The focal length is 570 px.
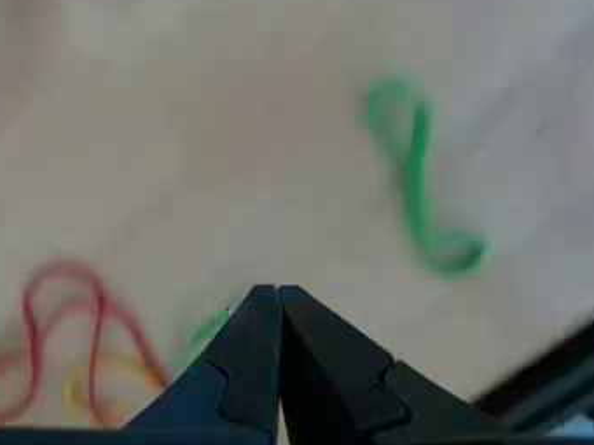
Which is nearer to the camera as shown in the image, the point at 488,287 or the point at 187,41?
the point at 187,41

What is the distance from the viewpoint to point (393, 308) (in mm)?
208

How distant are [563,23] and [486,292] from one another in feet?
0.30

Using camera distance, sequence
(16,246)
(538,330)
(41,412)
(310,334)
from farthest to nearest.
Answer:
1. (538,330)
2. (41,412)
3. (16,246)
4. (310,334)

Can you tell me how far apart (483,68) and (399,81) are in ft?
0.09

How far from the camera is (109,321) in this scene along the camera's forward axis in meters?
0.19

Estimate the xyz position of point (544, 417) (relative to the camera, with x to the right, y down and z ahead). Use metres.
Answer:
(0.091, 0.073, 0.230)

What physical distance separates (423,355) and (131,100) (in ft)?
0.45

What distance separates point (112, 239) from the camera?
0.18 meters

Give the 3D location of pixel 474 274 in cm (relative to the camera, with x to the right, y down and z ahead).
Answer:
(6.0, 1.8, 20.9)

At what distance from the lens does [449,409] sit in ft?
0.21

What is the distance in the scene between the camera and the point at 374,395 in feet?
0.22

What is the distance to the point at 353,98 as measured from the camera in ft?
0.59

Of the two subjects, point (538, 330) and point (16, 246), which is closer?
point (16, 246)

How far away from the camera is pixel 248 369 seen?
2.79 inches

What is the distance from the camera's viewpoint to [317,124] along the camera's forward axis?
0.597 feet

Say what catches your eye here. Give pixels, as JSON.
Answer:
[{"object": "green band", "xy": [421, 178]}, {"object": "red band", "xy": [35, 355]}]

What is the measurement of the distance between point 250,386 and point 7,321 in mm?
155
